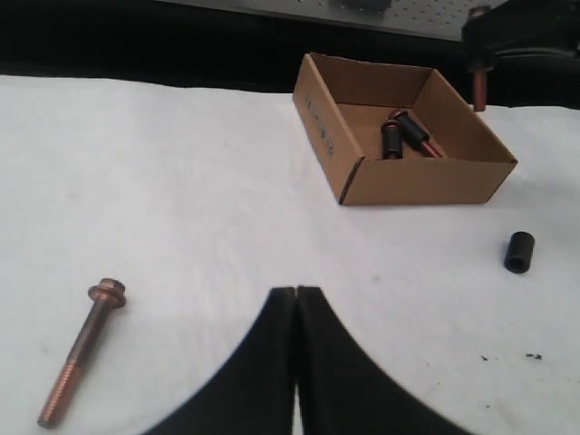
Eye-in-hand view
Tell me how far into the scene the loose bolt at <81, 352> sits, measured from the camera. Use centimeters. 23 cm.
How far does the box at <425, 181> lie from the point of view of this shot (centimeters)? 37 cm.
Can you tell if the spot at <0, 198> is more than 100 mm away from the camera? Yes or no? Yes.
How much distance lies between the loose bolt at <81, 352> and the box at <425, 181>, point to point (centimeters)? 27 cm.
